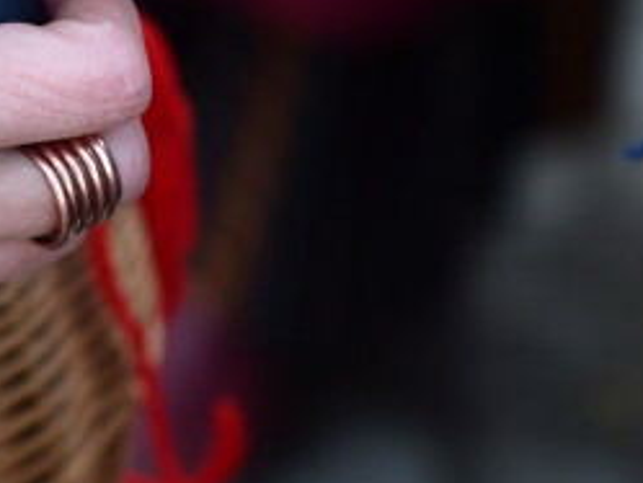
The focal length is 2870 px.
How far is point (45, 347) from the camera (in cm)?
64.1
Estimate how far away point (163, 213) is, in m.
0.671
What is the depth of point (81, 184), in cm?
54.5
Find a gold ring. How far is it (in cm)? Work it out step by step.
Pixel: (78, 184)
Opposite edges: (76, 140), (81, 233)
Span in pixels = √((81 − 76)² + (233 − 140)²) = 93 px
Actual span ≈ 1.8 cm
Depth = focal length × actual span / span in pixels = 2870 × 1.8 / 93 = 55.5 cm
